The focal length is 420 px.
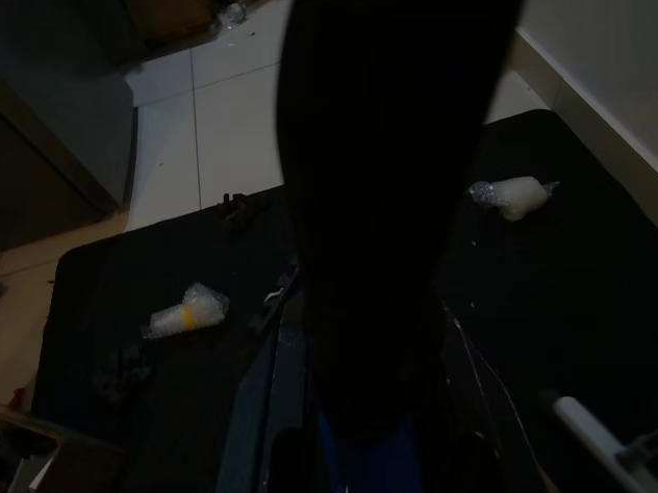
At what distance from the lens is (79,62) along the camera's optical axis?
38.47 inches

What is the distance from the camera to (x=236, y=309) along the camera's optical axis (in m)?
0.802

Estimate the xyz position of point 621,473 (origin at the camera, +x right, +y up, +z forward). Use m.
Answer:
(0.368, -0.287, 0.515)

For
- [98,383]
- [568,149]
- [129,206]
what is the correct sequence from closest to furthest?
[98,383]
[568,149]
[129,206]

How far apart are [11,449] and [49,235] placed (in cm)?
57.4

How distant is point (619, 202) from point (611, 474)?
48.8 centimetres

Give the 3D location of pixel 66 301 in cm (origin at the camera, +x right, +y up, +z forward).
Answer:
(-57.2, -12.0, 90.1)

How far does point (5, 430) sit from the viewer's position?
63.5 cm

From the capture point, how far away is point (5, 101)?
74.3 cm

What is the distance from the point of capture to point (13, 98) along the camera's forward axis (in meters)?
0.745

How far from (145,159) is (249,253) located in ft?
1.602

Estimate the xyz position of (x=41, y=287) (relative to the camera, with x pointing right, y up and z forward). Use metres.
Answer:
(-0.658, -0.094, 0.945)

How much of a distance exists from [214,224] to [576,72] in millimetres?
835

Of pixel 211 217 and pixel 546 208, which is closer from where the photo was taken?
pixel 546 208

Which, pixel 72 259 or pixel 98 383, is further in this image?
pixel 72 259

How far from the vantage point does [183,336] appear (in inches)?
31.12

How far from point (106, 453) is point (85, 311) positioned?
34.3cm

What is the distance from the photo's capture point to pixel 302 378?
0.072 metres

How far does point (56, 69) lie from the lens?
0.883m

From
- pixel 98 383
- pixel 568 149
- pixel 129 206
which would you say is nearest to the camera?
pixel 98 383

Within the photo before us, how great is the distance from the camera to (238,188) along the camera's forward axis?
0.999 meters

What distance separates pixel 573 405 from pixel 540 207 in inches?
15.02
